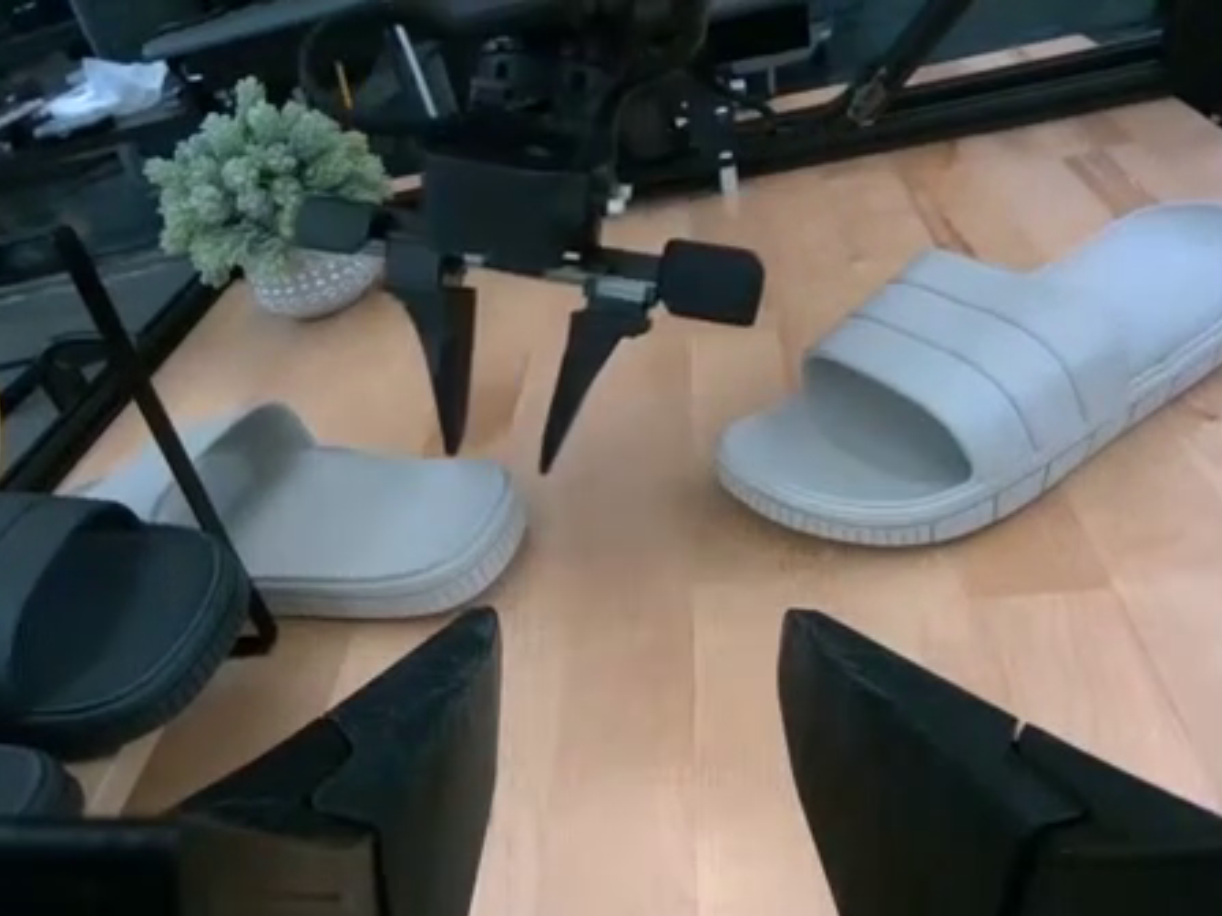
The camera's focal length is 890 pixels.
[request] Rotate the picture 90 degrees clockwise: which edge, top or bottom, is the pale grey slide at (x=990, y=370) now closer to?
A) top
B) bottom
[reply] B
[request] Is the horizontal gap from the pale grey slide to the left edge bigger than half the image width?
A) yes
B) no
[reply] A
